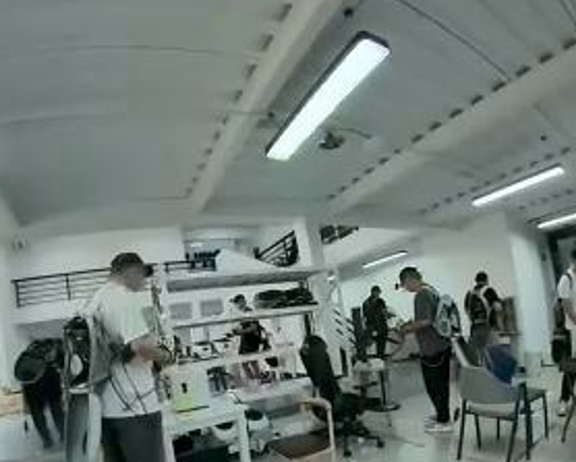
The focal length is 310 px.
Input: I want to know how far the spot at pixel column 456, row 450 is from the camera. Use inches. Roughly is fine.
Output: Around 87 inches.
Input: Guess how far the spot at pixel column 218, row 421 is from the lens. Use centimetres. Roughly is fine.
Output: The camera is 157 centimetres from the spot at pixel column 218, row 421.
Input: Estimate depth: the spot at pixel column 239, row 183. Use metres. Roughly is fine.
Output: Close to 3.50 metres.
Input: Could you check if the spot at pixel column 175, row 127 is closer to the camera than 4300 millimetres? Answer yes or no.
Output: yes
